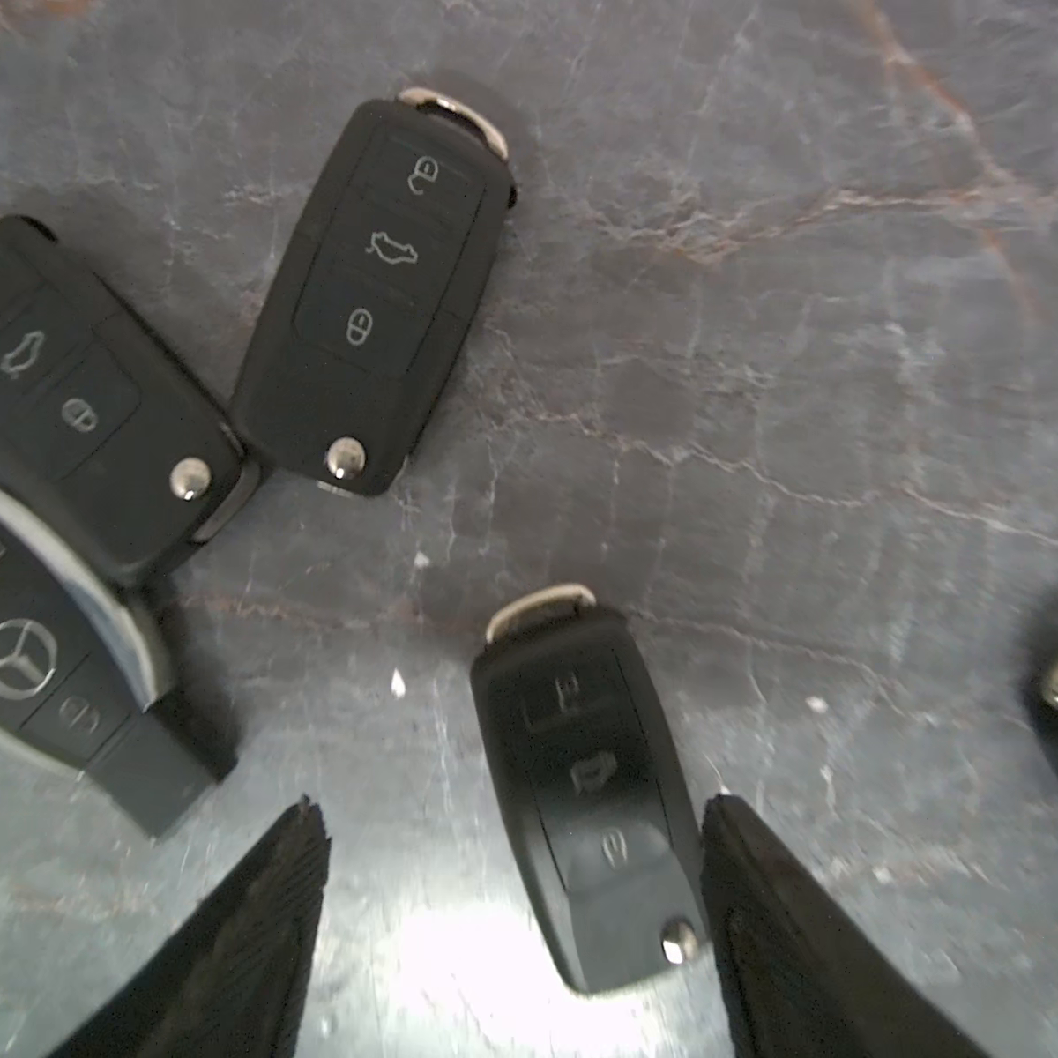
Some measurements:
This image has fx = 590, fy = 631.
Determine whether the car key is narrower than 7 centimetres.

Yes.

Find the distance between the car key and the camera. Use cm.

~10.5 centimetres.

